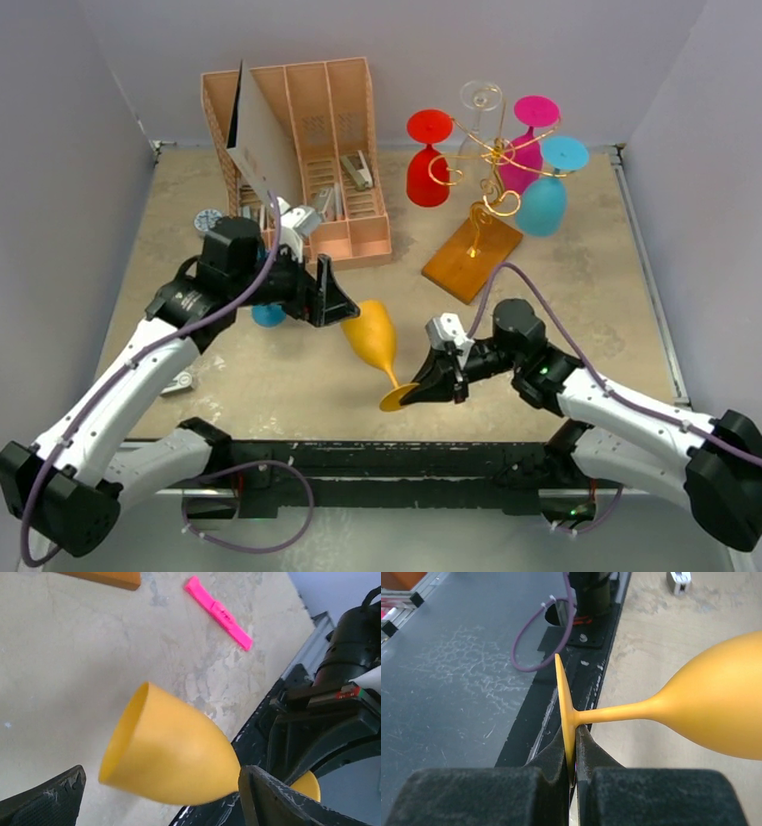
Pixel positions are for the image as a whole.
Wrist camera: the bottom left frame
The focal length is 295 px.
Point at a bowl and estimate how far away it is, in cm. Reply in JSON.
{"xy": [169, 757], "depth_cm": 19.0}
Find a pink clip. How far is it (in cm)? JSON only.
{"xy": [218, 611], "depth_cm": 49.2}
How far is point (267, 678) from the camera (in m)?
0.564
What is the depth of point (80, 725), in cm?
35.2
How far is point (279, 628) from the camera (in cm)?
60.2
